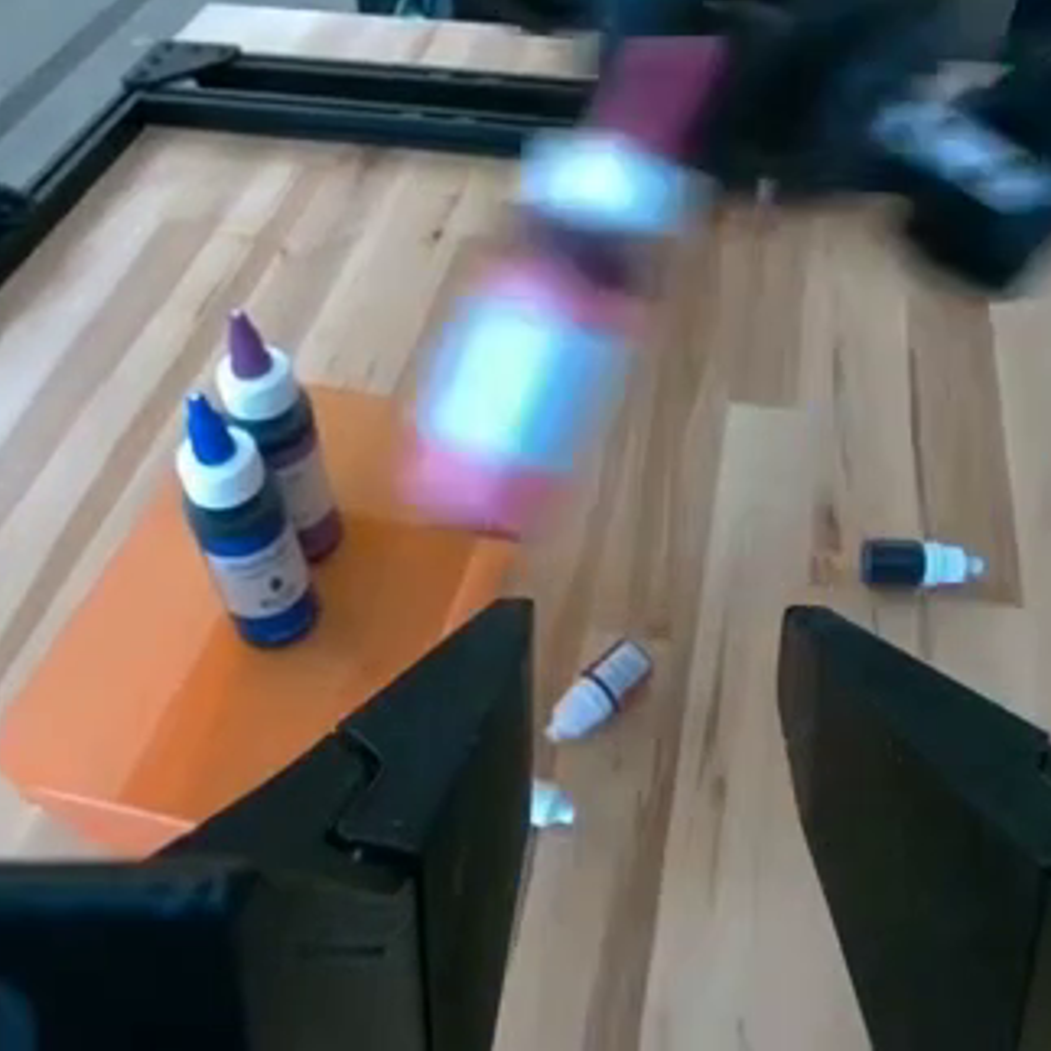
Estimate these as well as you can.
**Reading the image from its top edge downward, does the purple-capped bottle located at (x=258, y=385) come after the blue-capped bottle located at (x=252, y=548)?**
no

**With sorted(objs, key=lambda o: -o.x), would the blue-capped bottle located at (x=252, y=548) appear after or before a detection at the image's centre column?**
after

**To keep the purple-capped bottle located at (x=258, y=385) in the shot while discarding one half, right or left, which half goes?**
right

